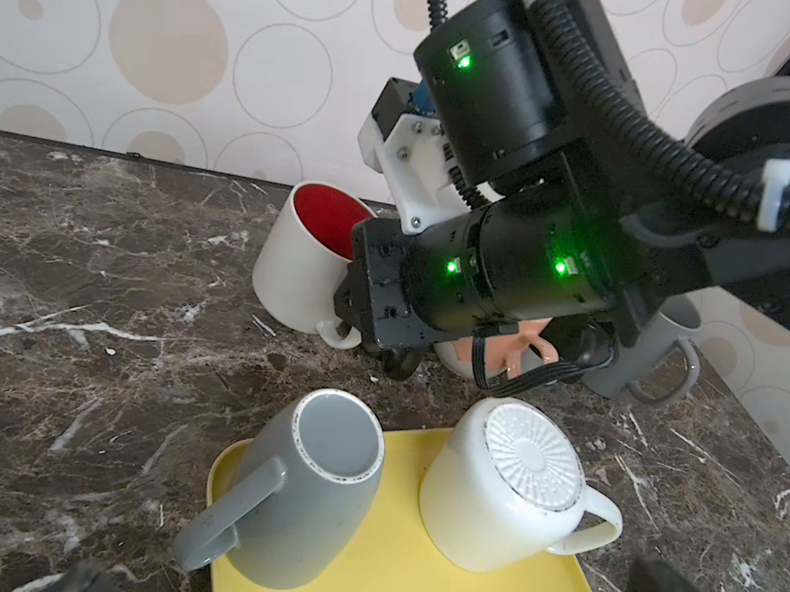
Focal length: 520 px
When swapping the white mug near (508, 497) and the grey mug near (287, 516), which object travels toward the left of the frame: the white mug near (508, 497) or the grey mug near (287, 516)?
the white mug
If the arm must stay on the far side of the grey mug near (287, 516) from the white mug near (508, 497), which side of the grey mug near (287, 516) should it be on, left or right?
left
